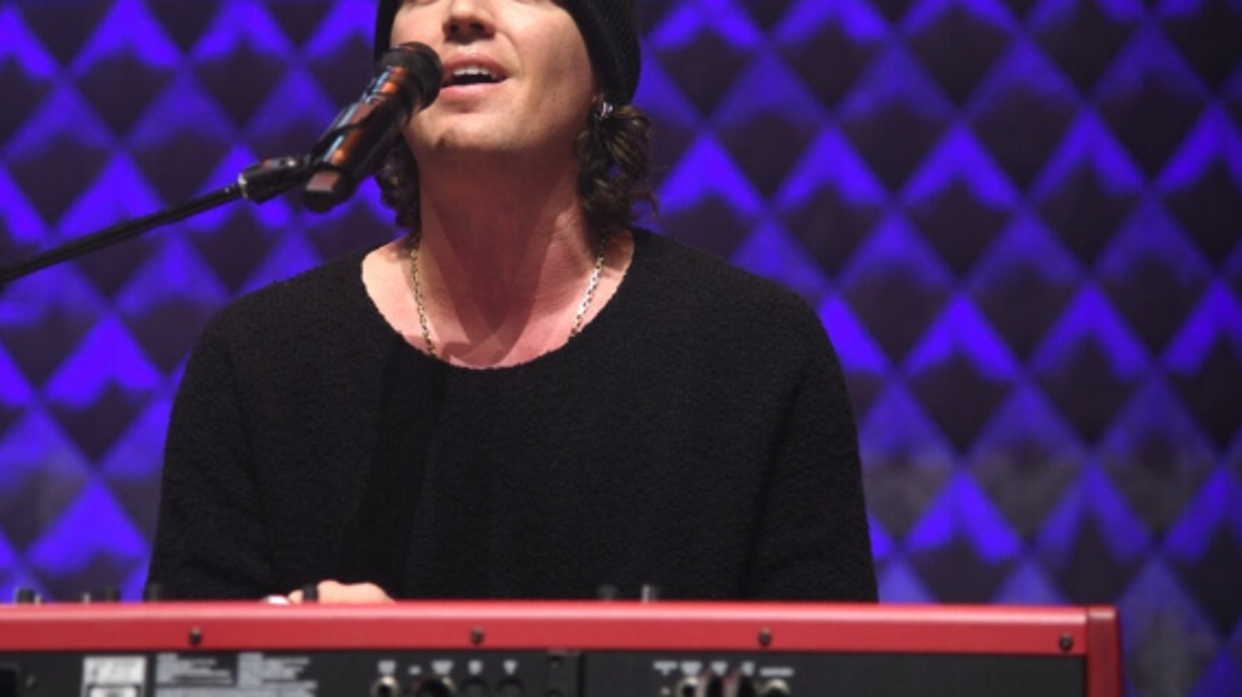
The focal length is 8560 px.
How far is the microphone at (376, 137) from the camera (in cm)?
485.2
